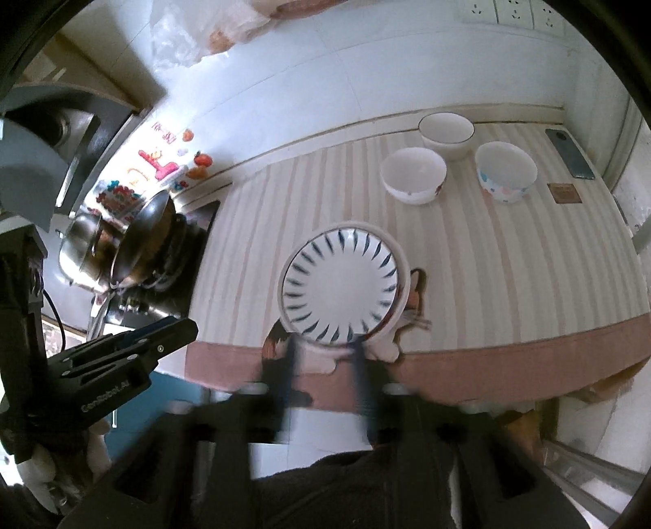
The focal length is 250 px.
Q1. How far away does pixel (132, 169) sit from the point where this was shot?
A. 7.1 centimetres
B. 29.6 centimetres
C. 14.5 centimetres
D. 60.6 centimetres
A1. D. 60.6 centimetres

Q2. How far off is the striped cloth at pixel (509, 265) from the white tiled wall at pixel (366, 61)?
A. 44.4 centimetres
B. 28.4 centimetres
A2. A. 44.4 centimetres

Q3. Say how far pixel (450, 158) is from pixel (536, 344).
A. 36.6 centimetres
B. 56.6 centimetres
A3. A. 36.6 centimetres

Q4. Quick one: depth of pixel (369, 119)?
A. 48.8 centimetres
B. 106.1 centimetres
C. 22.4 centimetres
A4. A. 48.8 centimetres

Q5. Compute the depth of the striped cloth at pixel (509, 265) in camera coordinates.
A. 15.6 centimetres
B. 4.0 centimetres
C. 30.7 centimetres
D. 7.9 centimetres
A5. C. 30.7 centimetres

Q6. What is the distance between the camera and pixel (281, 111)?
A. 159.1 centimetres
B. 106.6 centimetres
C. 47.8 centimetres
D. 71.3 centimetres
A6. C. 47.8 centimetres

Q7. So how far away from us is the white tiled wall at pixel (366, 61) in this picture?
A. 8.4 centimetres
B. 13.4 centimetres
C. 21.6 centimetres
D. 34.8 centimetres
A7. D. 34.8 centimetres

